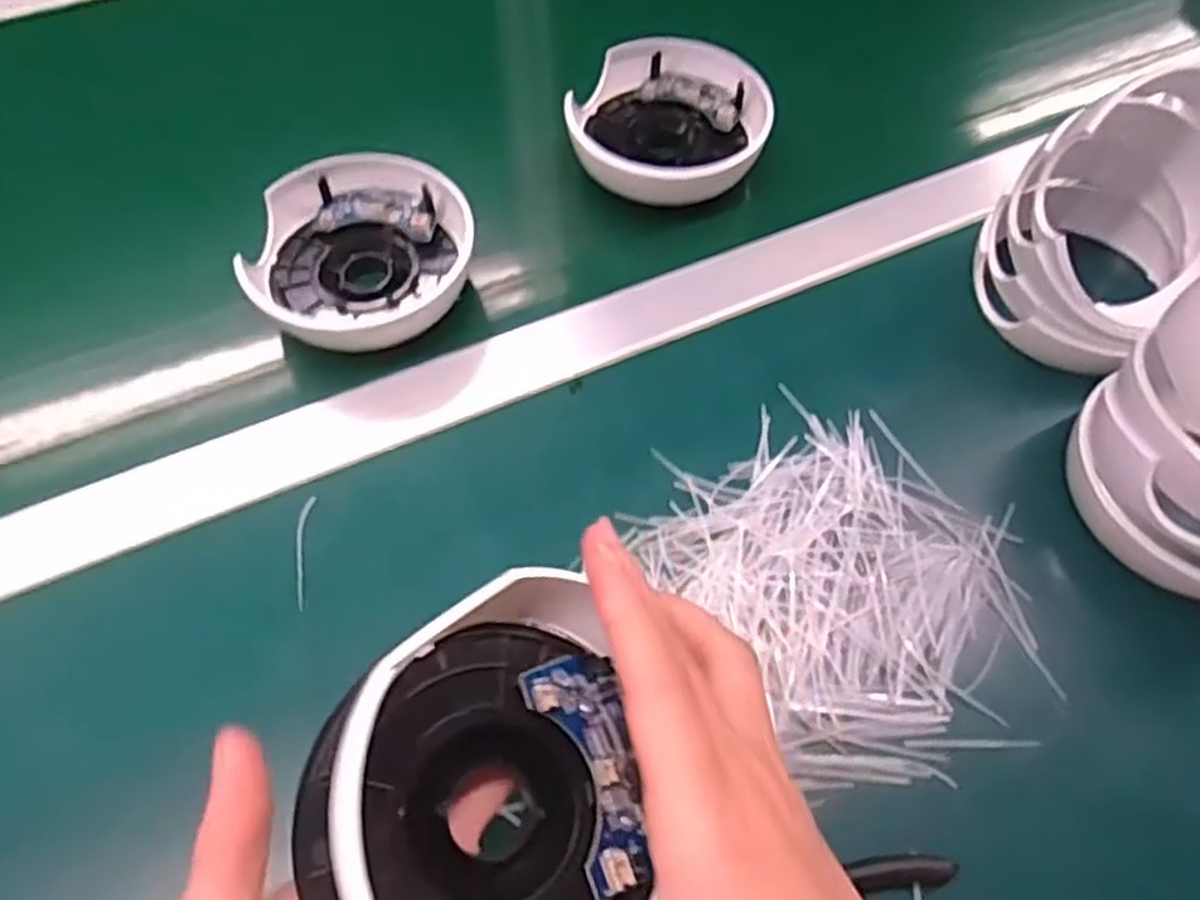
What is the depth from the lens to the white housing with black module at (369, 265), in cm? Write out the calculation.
Edge pixels: (232, 259), (471, 259)
Actual size across the view ≈ 12.6 cm
Apparent size = 471 − 232 = 239 px
Focal length ≈ 820 px
Distance from the camera = focal length × actual size ÷ apparent size = 820 × 12.6 ÷ 239 = 43.2 cm
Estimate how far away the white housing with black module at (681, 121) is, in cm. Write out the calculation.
Edge pixels: (564, 118), (775, 118)
Actual size across the view ≈ 12.5 cm
Apparent size = 775 − 564 = 211 px
Distance from the camera = focal length × actual size ÷ apparent size = 820 × 12.5 ÷ 211 = 48.6 cm
